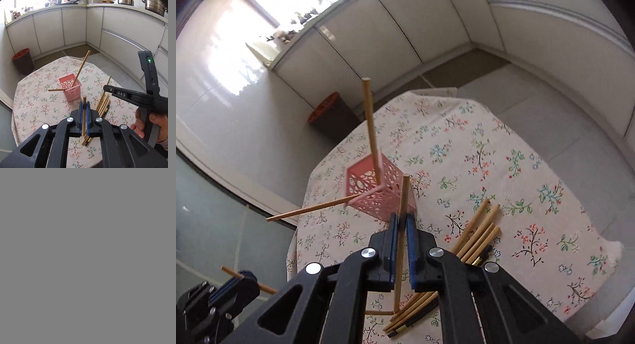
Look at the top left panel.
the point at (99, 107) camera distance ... 13.6 inches.
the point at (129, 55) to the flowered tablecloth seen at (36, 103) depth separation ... 14.1 inches.
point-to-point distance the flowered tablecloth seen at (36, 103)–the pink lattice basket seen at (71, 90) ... 8.6 inches.
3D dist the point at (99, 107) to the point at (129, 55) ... 27.1 inches.
